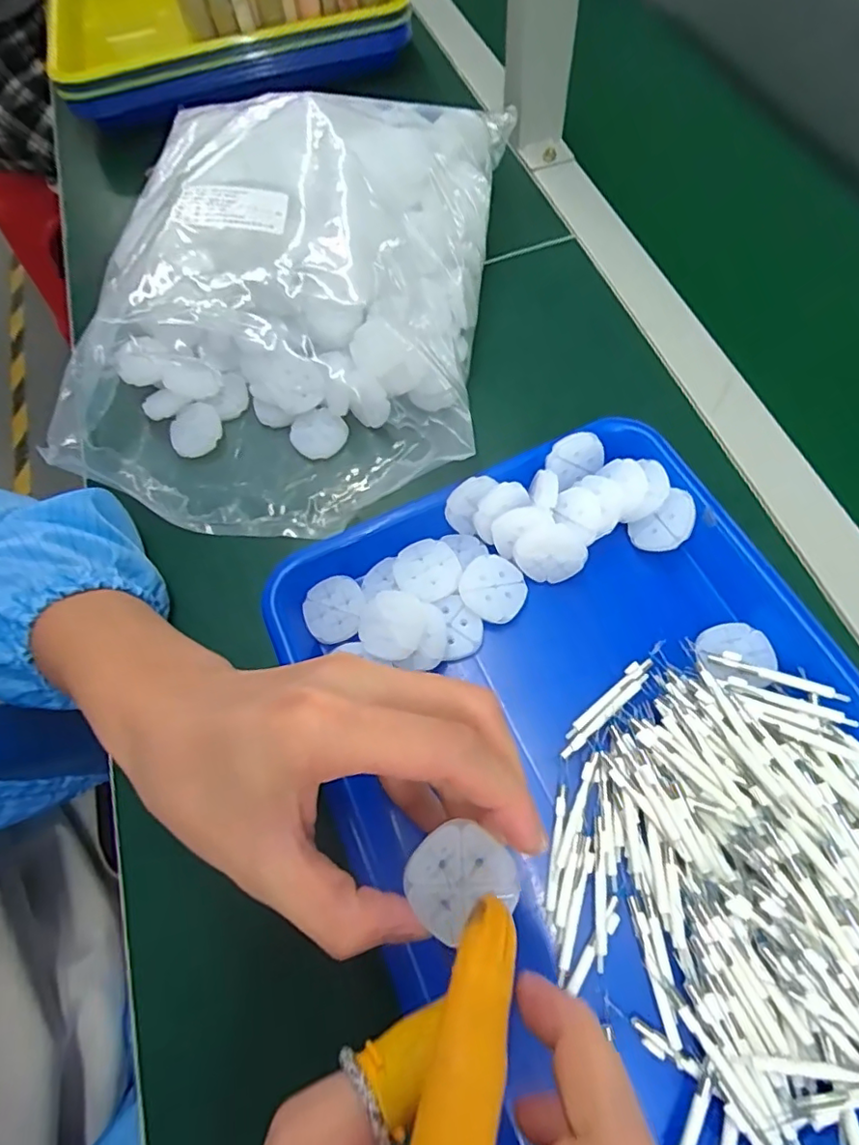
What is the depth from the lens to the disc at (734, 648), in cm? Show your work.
Edge pixels: (695, 655), (776, 655)
Actual size parallel to the image plane ≈ 4.1 cm
Size in the image = 776 - 695 = 81 px
Focal length ≈ 570 px
Distance from the camera = focal length * actual size / size in the image = 570 * 4.1 / 81 = 28.9 cm
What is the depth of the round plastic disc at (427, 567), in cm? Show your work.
Edge pixels: (392, 570), (462, 570)
Actual size parallel to the image plane ≈ 3.9 cm
Size in the image = 462 - 392 = 70 px
Distance from the camera = focal length * actual size / size in the image = 570 * 3.9 / 70 = 31.8 cm
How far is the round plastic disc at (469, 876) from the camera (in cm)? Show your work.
Edge pixels: (414, 913), (508, 849)
Actual size parallel to the image plane ≈ 3.8 cm
Size in the image = sqrt((508 - 414)^2 + (913 - 849)^2) = 114 px
Distance from the camera = focal length * actual size / size in the image = 570 * 3.8 / 114 = 19.0 cm
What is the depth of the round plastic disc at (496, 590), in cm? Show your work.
Edge pixels: (466, 567), (519, 612)
Actual size parallel to the image plane ≈ 3.8 cm
Size in the image = sqrt((519 - 466)^2 + (612 - 567)^2) = 70 px
Distance from the camera = focal length * actual size / size in the image = 570 * 3.8 / 70 = 30.9 cm
